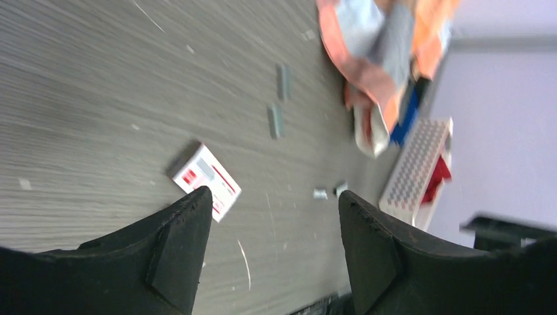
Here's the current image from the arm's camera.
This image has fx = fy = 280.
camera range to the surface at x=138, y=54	191 mm
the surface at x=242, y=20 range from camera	250 mm
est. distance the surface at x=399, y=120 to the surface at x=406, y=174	153 mm
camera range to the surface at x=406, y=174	664 mm
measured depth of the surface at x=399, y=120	578 mm
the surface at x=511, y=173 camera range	739 mm
